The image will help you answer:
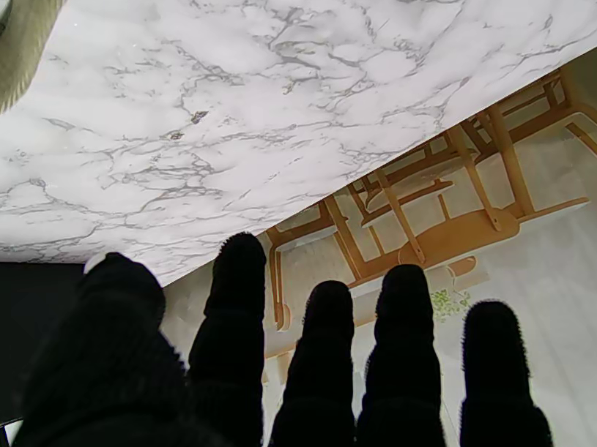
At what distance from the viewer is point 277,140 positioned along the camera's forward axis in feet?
1.123

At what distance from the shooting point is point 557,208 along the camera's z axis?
0.558 metres

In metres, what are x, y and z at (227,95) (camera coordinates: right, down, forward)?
(-0.045, -0.082, 0.263)

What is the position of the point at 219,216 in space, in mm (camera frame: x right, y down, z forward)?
(-92, -7, 472)

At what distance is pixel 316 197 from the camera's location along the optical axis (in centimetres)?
52.9

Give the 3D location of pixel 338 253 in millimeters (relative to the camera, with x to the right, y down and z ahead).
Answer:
(68, 52, 680)

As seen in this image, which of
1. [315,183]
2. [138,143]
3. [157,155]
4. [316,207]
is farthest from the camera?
[316,207]

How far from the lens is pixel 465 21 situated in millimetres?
273

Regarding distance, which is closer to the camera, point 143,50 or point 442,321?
point 143,50

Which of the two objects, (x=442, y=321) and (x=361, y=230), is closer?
(x=442, y=321)

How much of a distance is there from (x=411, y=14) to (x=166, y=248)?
0.394m

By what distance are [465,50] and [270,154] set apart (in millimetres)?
177

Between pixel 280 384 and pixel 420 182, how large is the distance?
0.413 meters

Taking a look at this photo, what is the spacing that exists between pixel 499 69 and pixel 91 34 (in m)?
0.323

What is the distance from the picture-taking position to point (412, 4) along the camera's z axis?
238 mm

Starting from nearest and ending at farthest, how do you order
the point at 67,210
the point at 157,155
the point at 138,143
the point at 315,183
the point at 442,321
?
1. the point at 138,143
2. the point at 157,155
3. the point at 67,210
4. the point at 315,183
5. the point at 442,321

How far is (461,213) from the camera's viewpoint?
61.0 cm

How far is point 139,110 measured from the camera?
24.7 centimetres

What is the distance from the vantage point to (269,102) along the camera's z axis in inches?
11.26

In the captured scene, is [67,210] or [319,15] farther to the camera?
[67,210]

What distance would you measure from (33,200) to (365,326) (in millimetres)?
487

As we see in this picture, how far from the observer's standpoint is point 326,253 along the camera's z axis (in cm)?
68.9

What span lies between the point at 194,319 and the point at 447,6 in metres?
0.727
